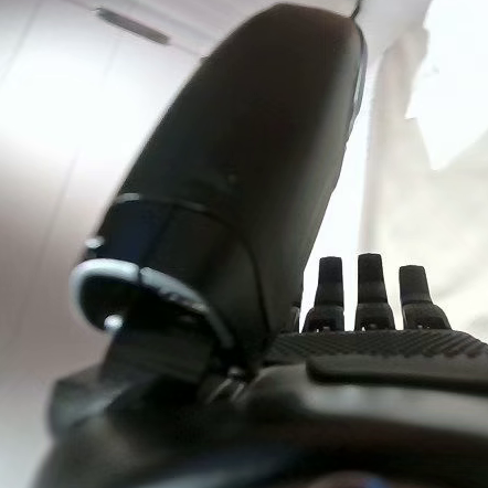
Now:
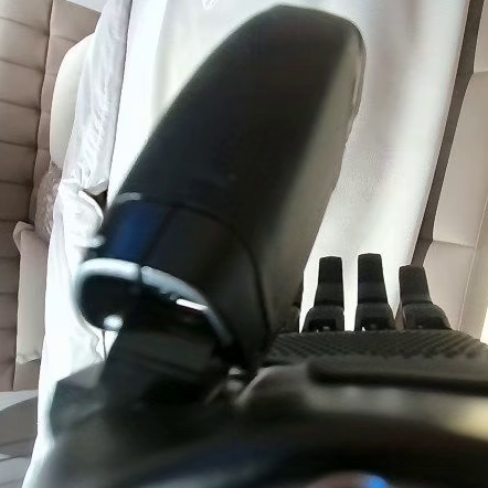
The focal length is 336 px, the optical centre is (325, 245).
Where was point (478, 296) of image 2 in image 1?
out of view
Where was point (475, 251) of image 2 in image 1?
out of view
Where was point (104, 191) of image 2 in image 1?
hidden
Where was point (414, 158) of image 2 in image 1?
out of view
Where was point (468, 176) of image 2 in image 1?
out of view
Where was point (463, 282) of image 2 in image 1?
out of view
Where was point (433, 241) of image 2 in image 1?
out of view
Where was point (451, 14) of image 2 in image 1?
out of view
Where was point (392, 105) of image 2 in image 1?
out of view
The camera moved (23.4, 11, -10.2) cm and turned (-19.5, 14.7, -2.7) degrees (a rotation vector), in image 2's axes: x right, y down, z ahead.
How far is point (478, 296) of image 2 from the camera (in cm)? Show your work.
Match in image 1: out of view, so can't triangulate
Estimated depth ≈ 45.3 cm
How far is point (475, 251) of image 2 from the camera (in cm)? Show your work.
Match in image 1: out of view, so can't triangulate
Estimated depth ≈ 44.5 cm
